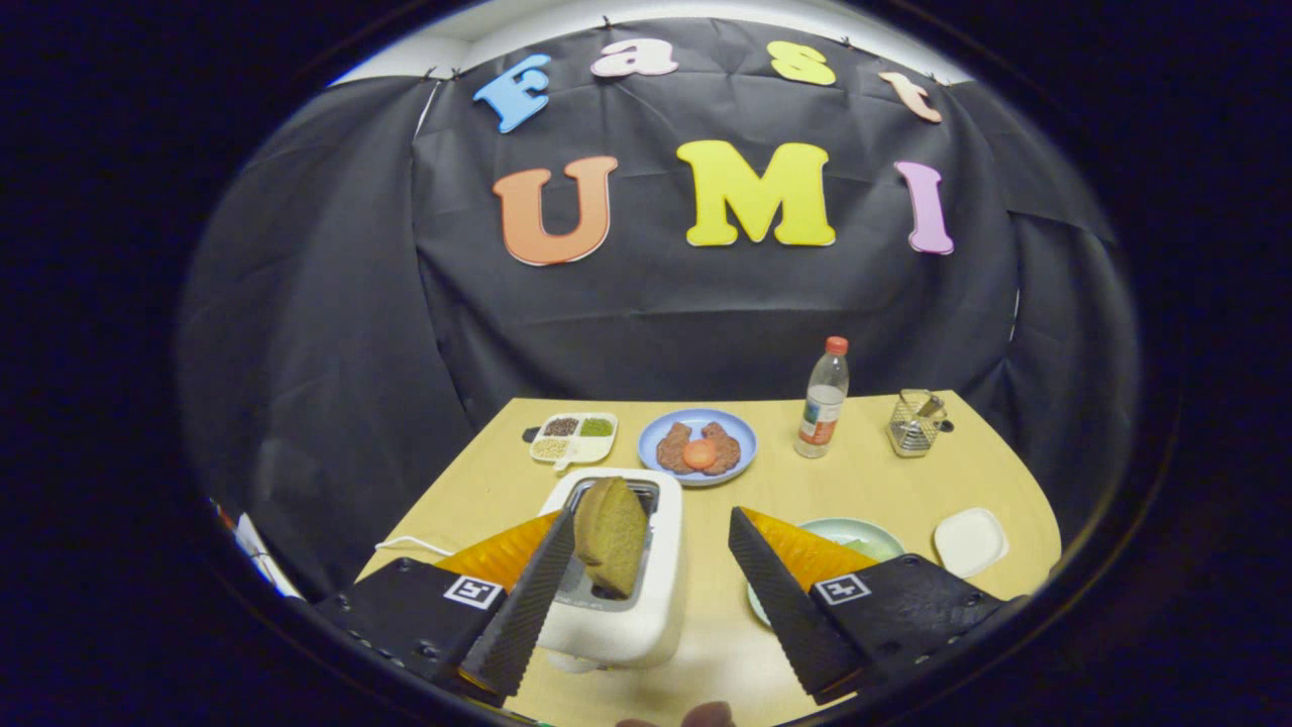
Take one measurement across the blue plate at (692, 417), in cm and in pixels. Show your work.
Physical size ~ 20.8 cm
Edges: (638, 447), (756, 447)
Size in the image = 756 - 638 = 118 px
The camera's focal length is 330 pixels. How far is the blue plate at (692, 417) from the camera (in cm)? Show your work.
Depth = focal length * physical size / size in the image = 330 * 20.8 / 118 = 58.2 cm
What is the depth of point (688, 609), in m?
0.268
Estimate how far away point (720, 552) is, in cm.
35.0
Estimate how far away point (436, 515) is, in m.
0.416
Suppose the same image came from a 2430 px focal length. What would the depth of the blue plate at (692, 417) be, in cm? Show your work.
Depth = focal length * physical size / size in the image = 2430 * 20.8 / 118 = 428.3 cm
